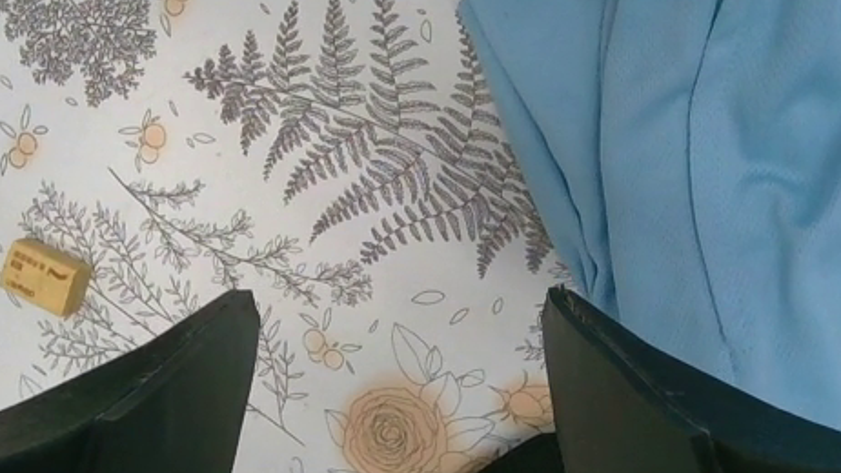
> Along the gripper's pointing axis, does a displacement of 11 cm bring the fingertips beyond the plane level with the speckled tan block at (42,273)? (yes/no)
Yes.
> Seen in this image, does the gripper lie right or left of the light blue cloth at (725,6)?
left
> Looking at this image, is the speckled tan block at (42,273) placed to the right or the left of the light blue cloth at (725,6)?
left
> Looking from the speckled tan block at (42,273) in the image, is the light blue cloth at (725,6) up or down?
up
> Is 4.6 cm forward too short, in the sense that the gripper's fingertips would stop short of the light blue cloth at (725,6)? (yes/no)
Yes.
